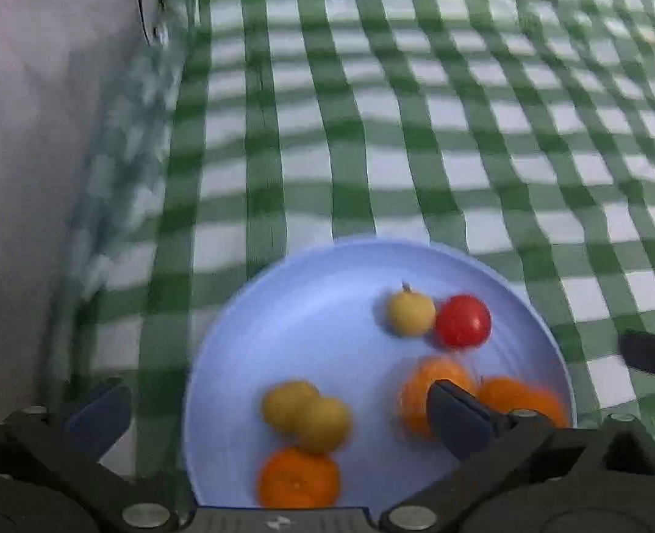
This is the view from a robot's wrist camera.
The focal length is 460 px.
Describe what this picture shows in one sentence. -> A robot gripper hovers over a light blue plate holding small orange, yellowish-green and red fruits, set on a green and white checkered tablecloth.
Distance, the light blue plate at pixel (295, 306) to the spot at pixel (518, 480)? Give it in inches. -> approx. 7.1 inches
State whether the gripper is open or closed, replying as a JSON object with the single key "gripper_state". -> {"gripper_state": "open"}
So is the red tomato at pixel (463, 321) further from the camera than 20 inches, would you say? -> nope
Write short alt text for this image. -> Small colorful fruits on a pale blue plate beneath a black gripper, on a green checkered cloth.
